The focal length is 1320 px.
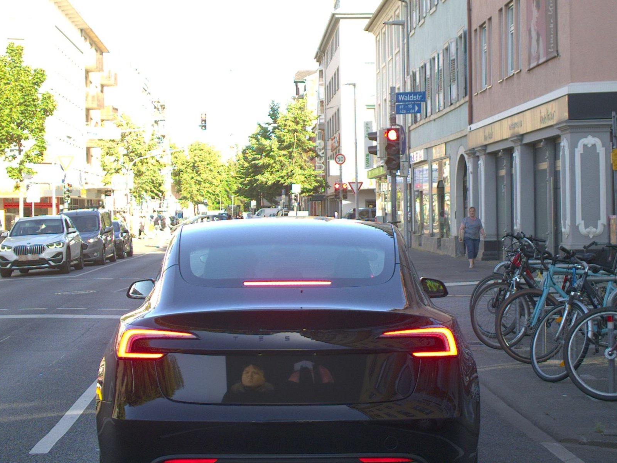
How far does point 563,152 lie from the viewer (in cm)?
3020

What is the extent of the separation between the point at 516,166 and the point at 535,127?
3.27m

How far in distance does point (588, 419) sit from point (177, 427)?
15.7ft

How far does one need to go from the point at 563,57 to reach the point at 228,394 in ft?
79.6

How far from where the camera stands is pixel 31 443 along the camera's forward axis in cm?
858

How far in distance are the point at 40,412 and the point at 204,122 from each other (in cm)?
5522

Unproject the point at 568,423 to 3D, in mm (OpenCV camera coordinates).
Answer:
(1845, 1351, 9401)

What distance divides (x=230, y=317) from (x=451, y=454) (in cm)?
113

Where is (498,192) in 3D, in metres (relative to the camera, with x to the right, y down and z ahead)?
(5.36, -1.09, 37.38)

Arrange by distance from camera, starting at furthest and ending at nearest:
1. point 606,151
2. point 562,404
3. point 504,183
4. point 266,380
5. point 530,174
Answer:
point 504,183
point 530,174
point 606,151
point 562,404
point 266,380

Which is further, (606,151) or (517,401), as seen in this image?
(606,151)

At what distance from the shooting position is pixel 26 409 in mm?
10065

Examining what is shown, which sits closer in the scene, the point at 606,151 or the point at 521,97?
the point at 606,151

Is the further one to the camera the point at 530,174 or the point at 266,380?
the point at 530,174

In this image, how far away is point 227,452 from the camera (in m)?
5.70

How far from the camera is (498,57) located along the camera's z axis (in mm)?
38082

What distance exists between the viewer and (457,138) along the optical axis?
44.8m

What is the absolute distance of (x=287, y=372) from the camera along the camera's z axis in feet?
18.8

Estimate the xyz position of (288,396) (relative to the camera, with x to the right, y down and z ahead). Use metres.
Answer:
(-0.09, 0.70, 5.68)

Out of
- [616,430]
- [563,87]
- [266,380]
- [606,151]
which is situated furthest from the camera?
[563,87]

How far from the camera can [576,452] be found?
27.4ft

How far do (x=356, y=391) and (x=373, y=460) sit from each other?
340 mm

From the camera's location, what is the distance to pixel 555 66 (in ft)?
98.0
